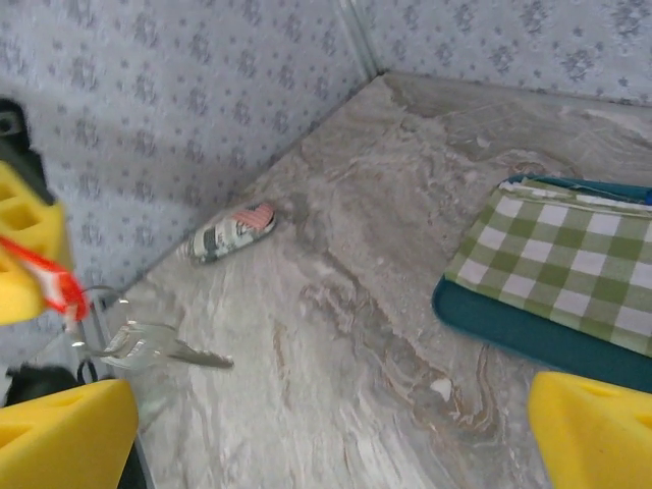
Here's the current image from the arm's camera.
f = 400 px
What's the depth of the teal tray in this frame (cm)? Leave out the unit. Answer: 36.0
